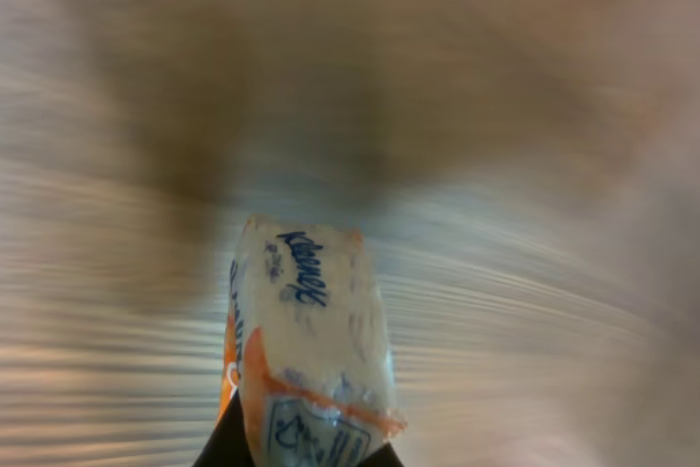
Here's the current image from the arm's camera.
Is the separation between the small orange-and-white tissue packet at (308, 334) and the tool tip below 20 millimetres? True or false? false
